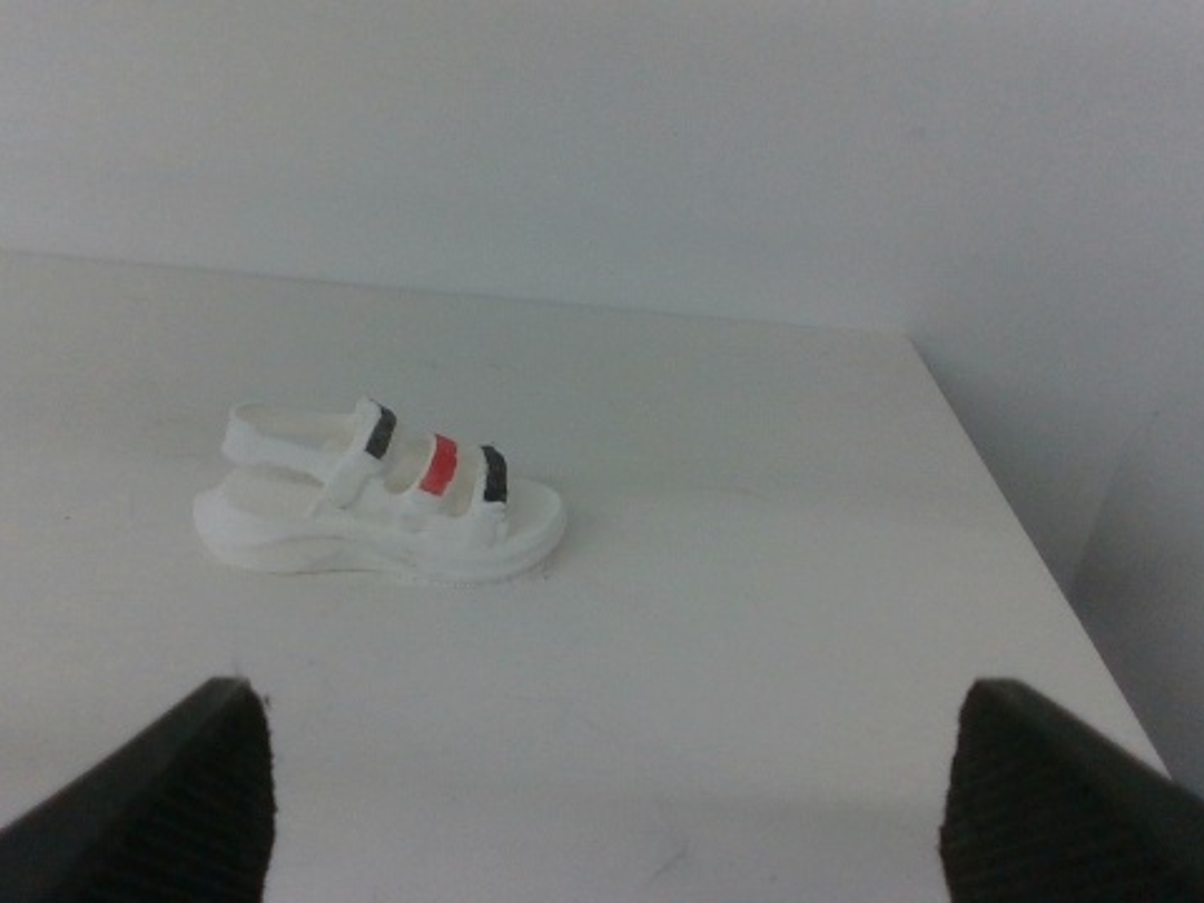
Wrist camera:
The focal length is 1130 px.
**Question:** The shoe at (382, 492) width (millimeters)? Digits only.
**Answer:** 61

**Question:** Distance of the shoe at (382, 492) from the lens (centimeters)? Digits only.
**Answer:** 41.2

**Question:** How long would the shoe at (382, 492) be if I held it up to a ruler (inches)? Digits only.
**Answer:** 5.1

